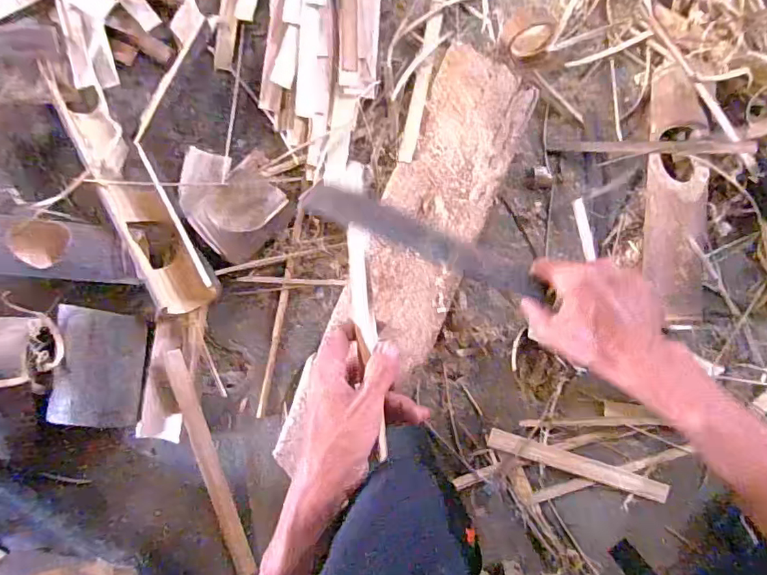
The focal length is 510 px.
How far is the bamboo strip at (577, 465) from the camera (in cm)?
62.8
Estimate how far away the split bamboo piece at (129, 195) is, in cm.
56.1
